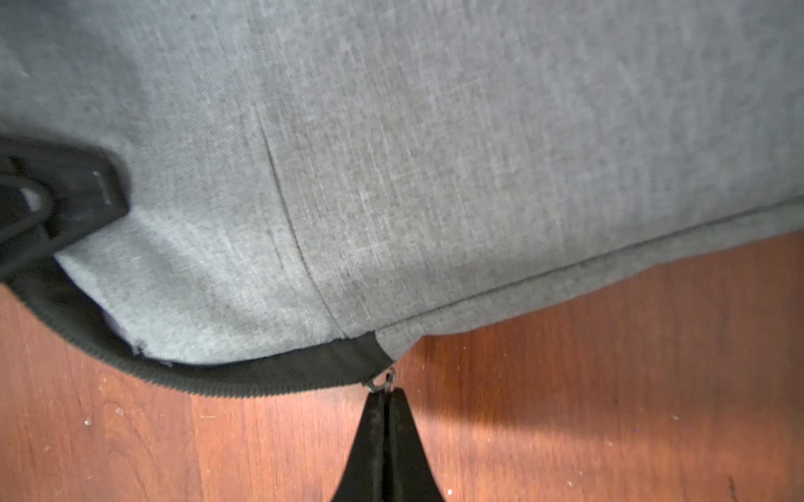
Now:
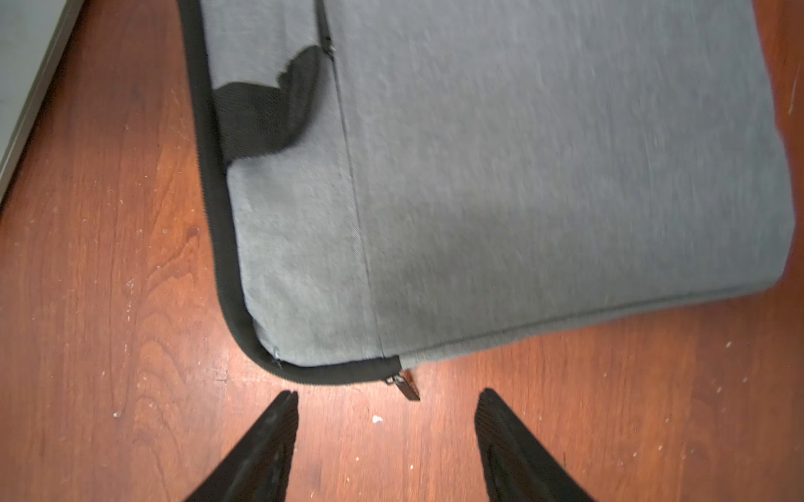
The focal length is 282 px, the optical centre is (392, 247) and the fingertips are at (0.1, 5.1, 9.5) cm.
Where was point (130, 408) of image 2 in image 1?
[99, 414]
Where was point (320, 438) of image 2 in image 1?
[313, 453]
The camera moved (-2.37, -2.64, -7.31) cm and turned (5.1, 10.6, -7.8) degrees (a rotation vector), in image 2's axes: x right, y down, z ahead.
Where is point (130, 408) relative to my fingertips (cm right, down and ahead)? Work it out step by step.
Same point in image 1: (99, 414)
Lens distortion: small
Corrected for the turn = (99, 414) rotated by (-5.1, -10.6, 7.8) degrees = (-97, 443)
Shift in x = -97 − 130 = -227 px
Pixels from centre = -97 − 392 = -489 px
Depth = (focal length × move right − pixels from centre × move ahead) / shift = (282 × (-2.37) − (-489) × (-7.31)) / (-227) = (-668.34 − 3574.59) / (-227) = -4242.93 / (-227) = 18.7 cm
Right of the camera ≈ -17.4 cm
Down from the camera ≈ 10.0 cm
From the fingertips = (right, down, depth) − fingertips = (-17.4, 10.0, 18.7) − (0.1, 5.1, 9.5) = (-17.5, 4.9, 9.2) cm
Would closing now pinch that exact spot? no
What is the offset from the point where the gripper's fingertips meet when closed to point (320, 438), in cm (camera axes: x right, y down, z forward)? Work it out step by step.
Same point in image 1: (313, 453)
Lens distortion: small
Corrected for the turn = (313, 453) rotated by (-5.1, -10.6, 7.8) degrees = (209, 496)
Shift in x = 209 − 320 = -111 px
Pixels from centre = 209 − 392 = -183 px
Depth = (focal length × move right − pixels from centre × move ahead) / shift = (282 × (-2.37) − (-183) × (-7.31)) / (-111) = (-668.34 − 1337.73) / (-111) = -2006.07 / (-111) = 18.1 cm
Right of the camera ≈ -4.7 cm
Down from the camera ≈ 11.4 cm
From the fingertips = (right, down, depth) − fingertips = (-4.7, 11.4, 18.1) − (0.1, 5.1, 9.5) = (-4.8, 6.3, 8.6) cm
Would closing now pinch that exact spot? no
